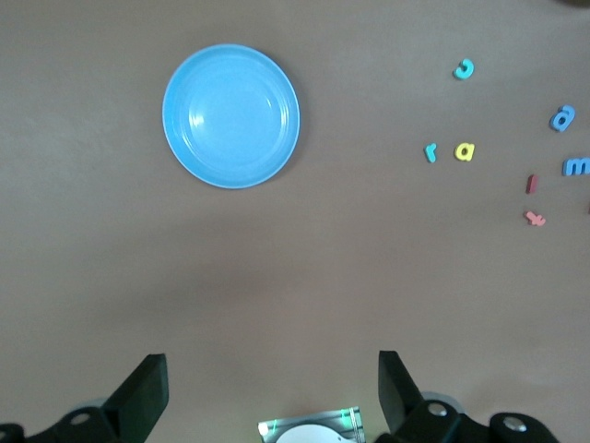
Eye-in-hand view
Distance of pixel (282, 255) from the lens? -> About 23.0in.
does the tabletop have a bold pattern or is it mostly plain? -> It's mostly plain, a dull grey-brown with some soft shading.
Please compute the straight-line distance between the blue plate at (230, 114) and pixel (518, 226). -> Straight line: 19.1in.
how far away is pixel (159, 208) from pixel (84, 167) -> roughly 5.1in
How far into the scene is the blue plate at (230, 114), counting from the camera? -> 20.6in.
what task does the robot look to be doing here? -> Unclear, maybe picking up or sorting the letters
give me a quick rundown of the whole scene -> A blue plate sits on a plain grey-brown surface, with small colorful plastic letters scattered off to the right. Two black gripper fingers come in from the bottom corners. Between them at the bottom edge is a partly visible shiny item with green edging and a white rounded part.
